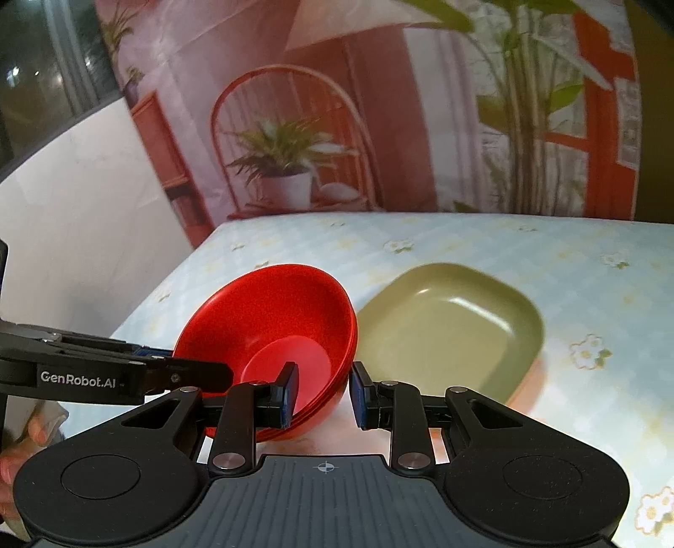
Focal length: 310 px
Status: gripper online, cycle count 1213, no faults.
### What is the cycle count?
1213 cycles

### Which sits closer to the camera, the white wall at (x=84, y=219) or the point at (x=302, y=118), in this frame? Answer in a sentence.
Between the white wall at (x=84, y=219) and the point at (x=302, y=118), the one closer to the camera is the point at (x=302, y=118).

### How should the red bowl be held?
Gently but firmly by its rim

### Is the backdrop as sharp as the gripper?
No, the backdrop looks softer than the gripper in front.

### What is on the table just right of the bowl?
It is an olive-green plate with rounded corners.

